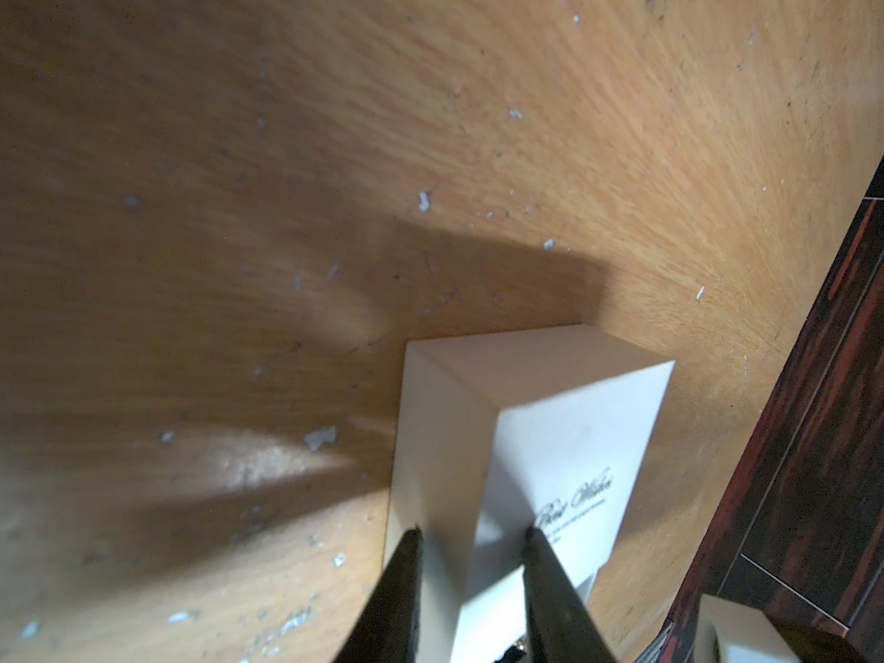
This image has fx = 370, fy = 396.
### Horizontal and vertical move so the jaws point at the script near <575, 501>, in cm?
Right: 3.1 cm / up: 0.6 cm.

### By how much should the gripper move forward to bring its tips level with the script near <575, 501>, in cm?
About 0.7 cm.

